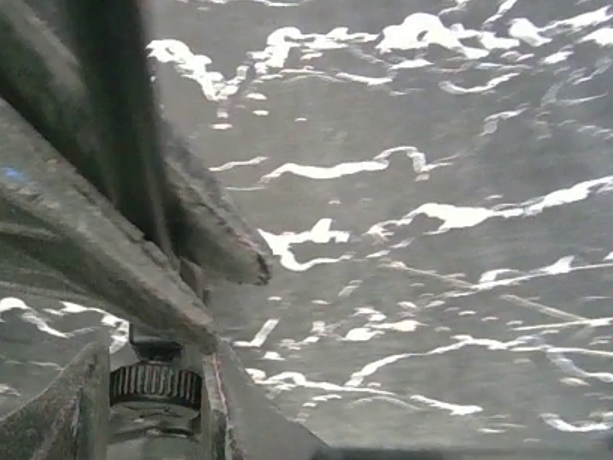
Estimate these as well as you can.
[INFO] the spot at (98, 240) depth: 10.5 cm.
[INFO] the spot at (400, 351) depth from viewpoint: 31.0 cm.
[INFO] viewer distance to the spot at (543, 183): 36.2 cm.
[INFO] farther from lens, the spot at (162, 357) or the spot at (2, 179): The spot at (162, 357).
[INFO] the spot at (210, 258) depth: 12.7 cm.
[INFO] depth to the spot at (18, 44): 10.2 cm.
